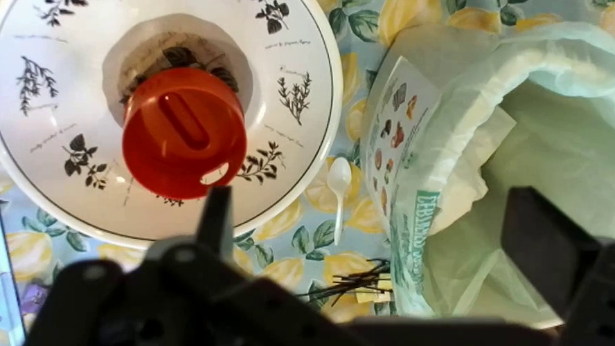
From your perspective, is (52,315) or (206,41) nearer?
(52,315)

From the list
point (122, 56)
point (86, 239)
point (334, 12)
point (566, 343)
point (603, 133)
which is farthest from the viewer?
point (86, 239)

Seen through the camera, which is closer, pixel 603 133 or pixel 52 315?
pixel 52 315

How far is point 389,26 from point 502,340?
49.1cm

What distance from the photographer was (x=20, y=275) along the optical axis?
602mm

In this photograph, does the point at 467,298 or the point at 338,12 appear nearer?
the point at 467,298

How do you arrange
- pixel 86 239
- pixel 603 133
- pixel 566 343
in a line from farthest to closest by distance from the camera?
pixel 86 239, pixel 603 133, pixel 566 343

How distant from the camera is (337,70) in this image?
0.48 meters

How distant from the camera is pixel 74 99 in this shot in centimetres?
49.4

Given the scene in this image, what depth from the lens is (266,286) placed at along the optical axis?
0.10 metres

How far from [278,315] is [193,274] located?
0.03 meters

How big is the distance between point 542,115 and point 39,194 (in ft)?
1.64

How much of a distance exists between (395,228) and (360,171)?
203 mm

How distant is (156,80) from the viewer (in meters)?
0.47

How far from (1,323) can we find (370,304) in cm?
48.3

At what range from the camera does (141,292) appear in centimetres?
11.0

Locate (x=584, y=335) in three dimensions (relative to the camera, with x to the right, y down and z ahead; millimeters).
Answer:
(45, 27, 88)

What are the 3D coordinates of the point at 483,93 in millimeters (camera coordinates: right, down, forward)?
(125, -57, 369)

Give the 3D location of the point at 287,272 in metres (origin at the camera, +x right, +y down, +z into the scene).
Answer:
(-0.028, 0.135, 0.694)

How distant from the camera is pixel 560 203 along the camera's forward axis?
0.48 metres

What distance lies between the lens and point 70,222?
497mm

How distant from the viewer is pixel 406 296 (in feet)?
1.50

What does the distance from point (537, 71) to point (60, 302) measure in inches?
14.46
